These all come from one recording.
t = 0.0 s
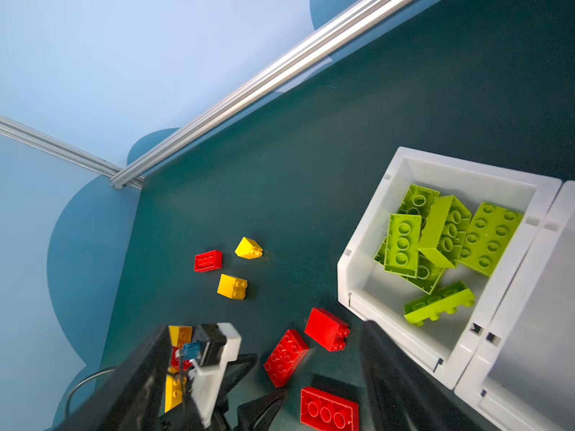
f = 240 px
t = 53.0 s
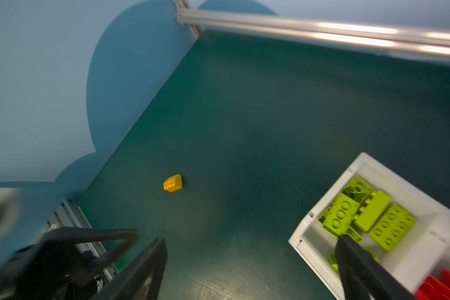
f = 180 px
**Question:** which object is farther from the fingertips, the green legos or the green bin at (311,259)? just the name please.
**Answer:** the green legos

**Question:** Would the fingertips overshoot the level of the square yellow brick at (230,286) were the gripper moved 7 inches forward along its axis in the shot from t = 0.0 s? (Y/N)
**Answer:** N

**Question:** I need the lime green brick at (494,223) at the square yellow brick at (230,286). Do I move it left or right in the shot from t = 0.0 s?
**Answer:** left

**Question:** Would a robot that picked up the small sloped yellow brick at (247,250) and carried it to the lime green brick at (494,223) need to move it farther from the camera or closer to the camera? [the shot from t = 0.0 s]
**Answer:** closer

